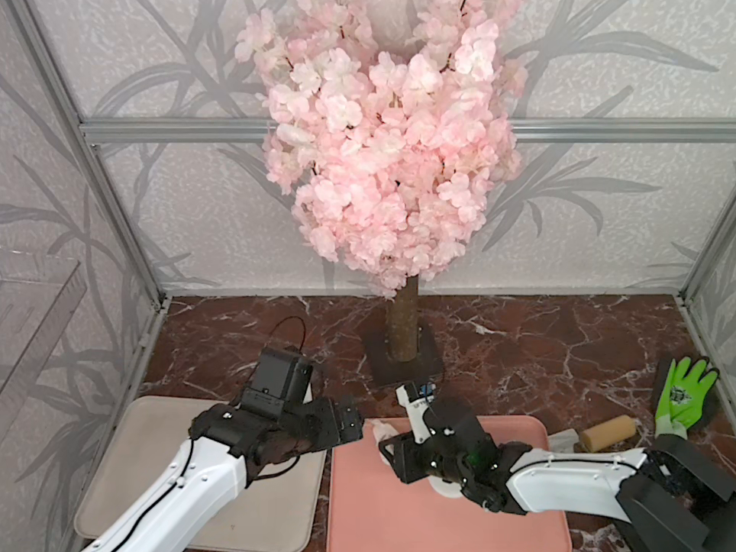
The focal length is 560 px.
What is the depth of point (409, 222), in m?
0.76
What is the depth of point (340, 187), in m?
0.66
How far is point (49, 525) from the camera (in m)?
0.91
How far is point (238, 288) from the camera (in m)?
1.26
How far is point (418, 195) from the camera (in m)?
0.75
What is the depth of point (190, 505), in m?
0.50
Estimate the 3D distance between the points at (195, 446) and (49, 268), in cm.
54.3
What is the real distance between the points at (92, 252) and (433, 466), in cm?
75.0
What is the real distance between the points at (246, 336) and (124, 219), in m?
0.32
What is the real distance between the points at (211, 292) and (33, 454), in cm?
49.6
